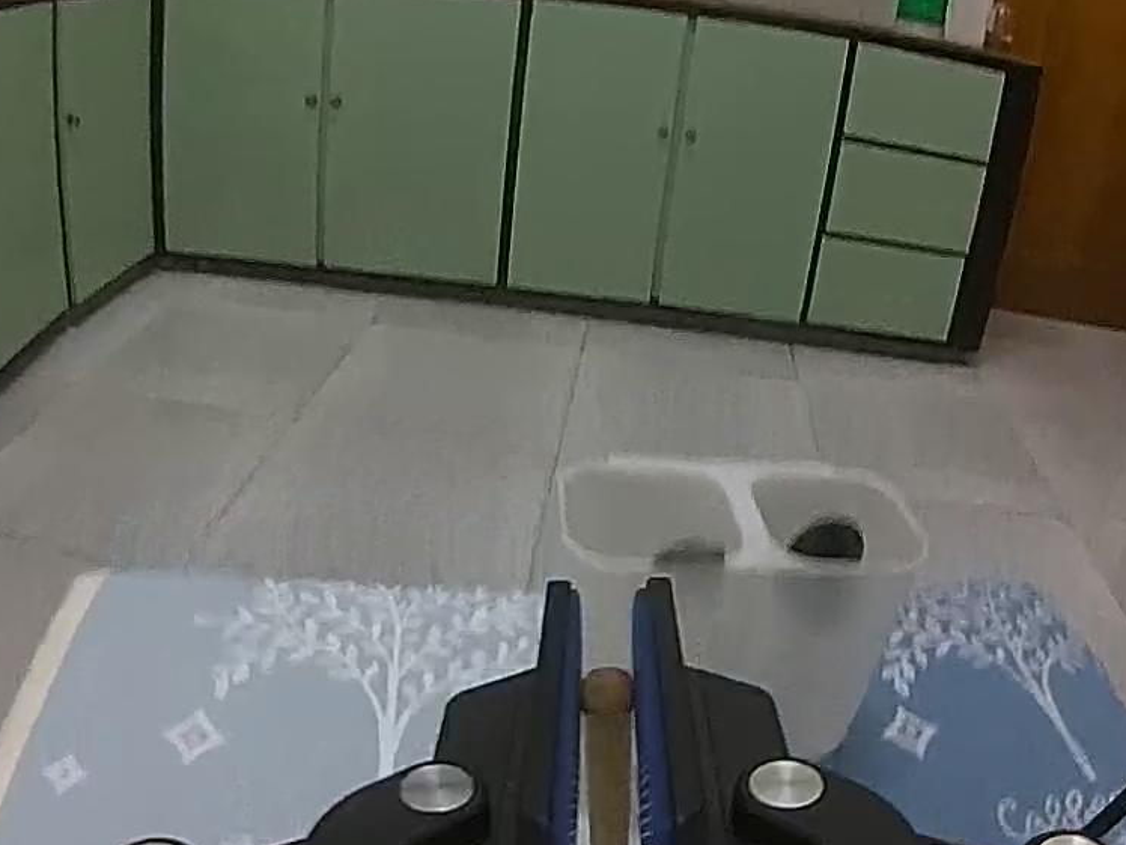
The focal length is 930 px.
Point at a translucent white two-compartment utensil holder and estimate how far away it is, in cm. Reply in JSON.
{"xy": [800, 624], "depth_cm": 36.1}
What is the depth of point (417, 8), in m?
1.963
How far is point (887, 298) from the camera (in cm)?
217.4
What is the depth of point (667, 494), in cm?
39.1
